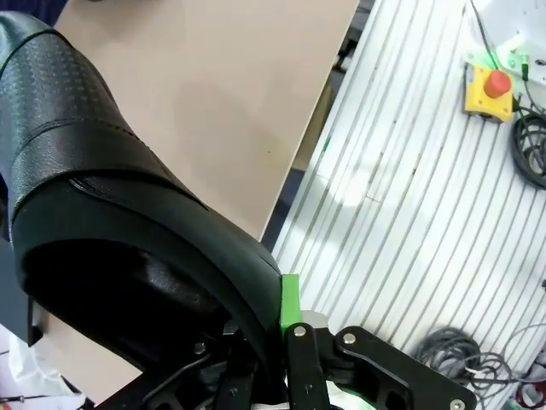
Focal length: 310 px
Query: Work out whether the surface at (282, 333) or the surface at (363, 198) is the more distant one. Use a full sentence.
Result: Of the surface at (282, 333) and the surface at (363, 198), the camera is farther from the surface at (363, 198).
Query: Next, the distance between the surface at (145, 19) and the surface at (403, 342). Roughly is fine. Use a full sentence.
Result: The actual distance between the surface at (145, 19) and the surface at (403, 342) is close to 71 centimeters.
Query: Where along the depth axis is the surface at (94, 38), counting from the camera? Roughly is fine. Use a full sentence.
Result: The distance between the lens and the surface at (94, 38) is 43 centimeters.
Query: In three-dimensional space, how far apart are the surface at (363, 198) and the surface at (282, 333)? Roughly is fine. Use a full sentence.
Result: Between the surface at (363, 198) and the surface at (282, 333), the distance is 42 centimeters.
